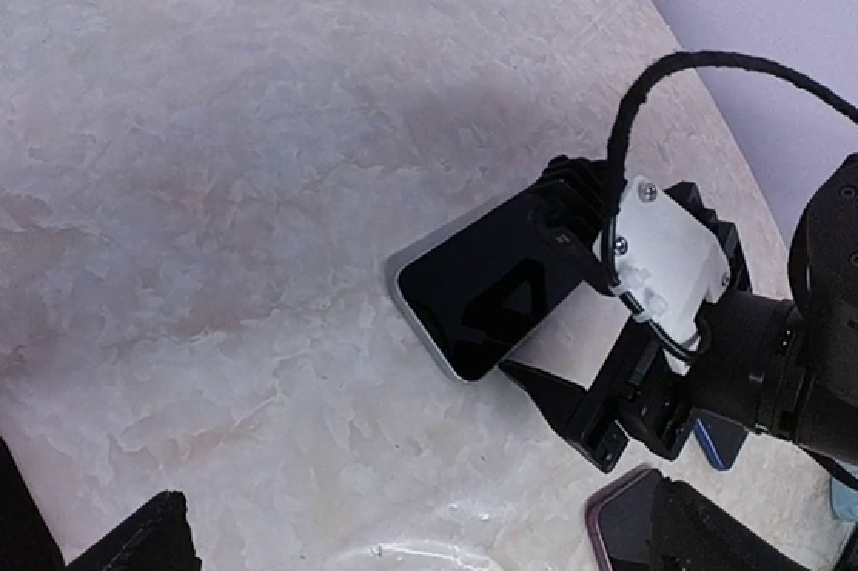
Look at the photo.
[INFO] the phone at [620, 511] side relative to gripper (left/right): right
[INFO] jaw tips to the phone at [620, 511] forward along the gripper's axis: 12.6 cm
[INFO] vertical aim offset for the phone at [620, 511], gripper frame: down: 17.7 cm
